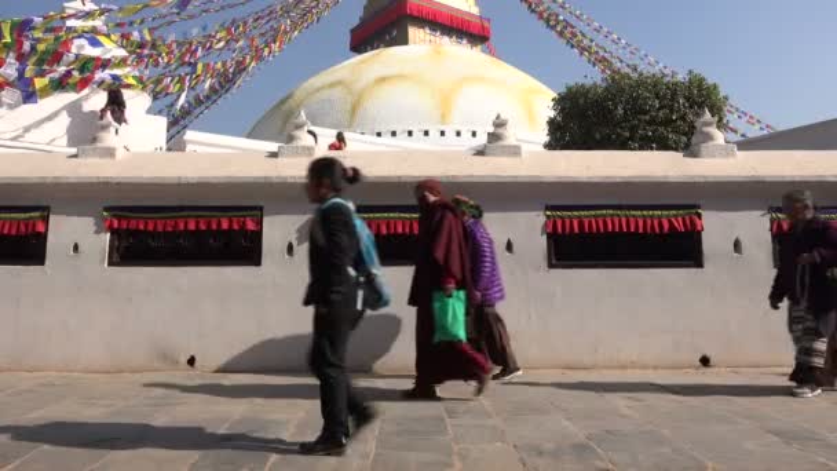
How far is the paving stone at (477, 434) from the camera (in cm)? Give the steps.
Opposite edges: (453, 433), (502, 434)
Physical size ≈ 29.8 cm
Apparent size = √((502 - 453)² + (434 - 433)²) = 49 px
Focal length ≈ 560 px
Distance = focal length × physical size / apparent size = 560 × 29.8 / 49 = 340.6 cm
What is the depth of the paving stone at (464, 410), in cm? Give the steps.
Opposite edges: (445, 410), (489, 411)
Physical size ≈ 31.7 cm
Apparent size = √((489 - 445)² + (411 - 410)²) = 44 px
Distance = focal length × physical size / apparent size = 560 × 31.7 / 44 = 403.5 cm
